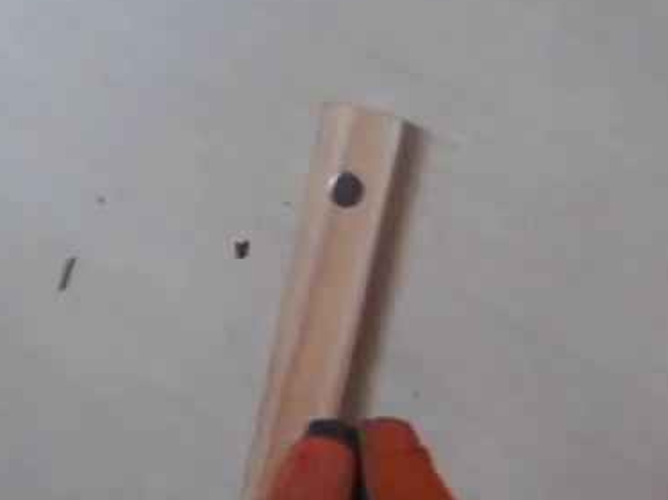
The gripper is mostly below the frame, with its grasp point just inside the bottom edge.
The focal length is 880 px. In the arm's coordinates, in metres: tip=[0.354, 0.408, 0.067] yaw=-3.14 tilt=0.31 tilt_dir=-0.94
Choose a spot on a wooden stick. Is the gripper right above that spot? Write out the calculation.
Wooden stick: at (359, 140)
Going straight down, the gripper lands at: (414, 370)
Gap right in the image ≈ -0.013 m
Gap up in the image ≈ 0.048 m
Image right, in the arm's axes = (cos(yaw), sin(yaw)) = (cos(-3.14), sin(-3.14)) = (-1.000, -0.002)
Image up, in the arm's axes = (-sin(yaw), cos(yaw)) = (0.002, -1.000)
Move = gap right · image right + gap up · image up = -0.013 · (-1.000, -0.002) + 0.048 · (0.002, -1.000) = (0.013, -0.048) m
Target = tip + move = (0.354, 0.408) + (0.013, -0.048) = (0.367, 0.360) m
Length of the move = √(0.013² + (-0.048)²) = 0.050 m
Lined up (within 0.02 m)? 0.050 ≥ 0.02, so no
